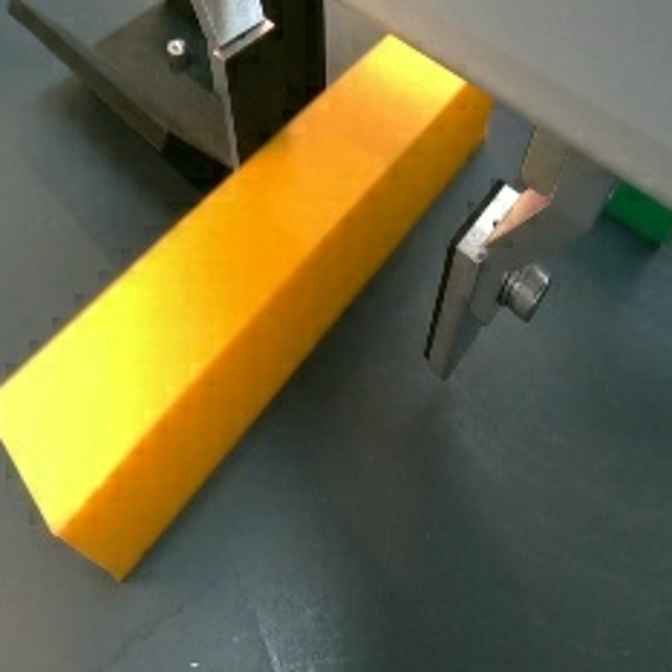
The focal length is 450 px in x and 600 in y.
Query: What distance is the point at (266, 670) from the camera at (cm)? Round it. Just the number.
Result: 12
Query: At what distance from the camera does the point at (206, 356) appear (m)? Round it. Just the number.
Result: 0.12
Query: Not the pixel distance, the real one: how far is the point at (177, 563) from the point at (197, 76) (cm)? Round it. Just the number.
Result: 18
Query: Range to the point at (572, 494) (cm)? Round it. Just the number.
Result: 14
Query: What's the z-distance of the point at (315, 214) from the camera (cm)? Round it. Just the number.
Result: 14
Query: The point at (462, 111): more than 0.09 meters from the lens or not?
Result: yes
